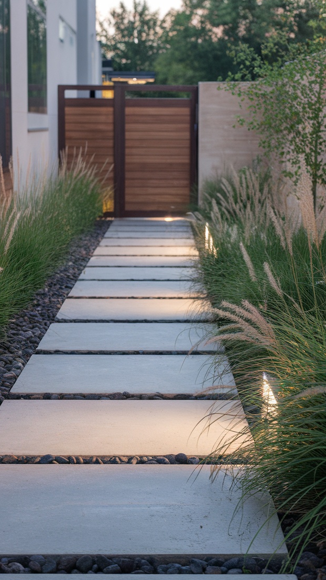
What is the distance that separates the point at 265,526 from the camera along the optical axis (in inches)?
79.1

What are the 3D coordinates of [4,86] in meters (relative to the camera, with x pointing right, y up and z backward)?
(-1.51, 1.94, -7.11)

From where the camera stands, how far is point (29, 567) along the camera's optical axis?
1804mm

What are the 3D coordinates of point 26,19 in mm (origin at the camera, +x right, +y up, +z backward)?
(-1521, 3021, -8311)

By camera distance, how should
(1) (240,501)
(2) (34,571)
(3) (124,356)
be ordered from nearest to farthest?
(2) (34,571), (1) (240,501), (3) (124,356)

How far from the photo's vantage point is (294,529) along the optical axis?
182 centimetres

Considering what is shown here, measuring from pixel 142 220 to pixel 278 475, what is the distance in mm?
8912

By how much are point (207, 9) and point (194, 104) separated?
87.7ft

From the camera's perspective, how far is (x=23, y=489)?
2.22 meters

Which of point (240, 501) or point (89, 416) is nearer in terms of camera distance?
point (240, 501)

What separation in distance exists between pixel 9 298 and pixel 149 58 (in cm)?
5109

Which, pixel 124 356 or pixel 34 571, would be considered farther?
pixel 124 356

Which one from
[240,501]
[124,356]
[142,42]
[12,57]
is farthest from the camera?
[142,42]

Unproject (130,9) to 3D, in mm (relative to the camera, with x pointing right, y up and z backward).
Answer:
(-2353, 20526, -54533)

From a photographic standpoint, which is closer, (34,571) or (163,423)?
(34,571)

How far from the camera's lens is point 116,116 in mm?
10790

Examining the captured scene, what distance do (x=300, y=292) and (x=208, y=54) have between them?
33952 mm

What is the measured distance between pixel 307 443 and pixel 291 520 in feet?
0.73

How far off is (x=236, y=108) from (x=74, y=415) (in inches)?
336

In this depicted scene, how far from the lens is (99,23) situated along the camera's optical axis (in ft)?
182

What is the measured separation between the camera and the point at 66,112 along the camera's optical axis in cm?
1095

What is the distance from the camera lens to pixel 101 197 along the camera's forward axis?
9.96 meters

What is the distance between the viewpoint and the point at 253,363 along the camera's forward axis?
3.15 meters
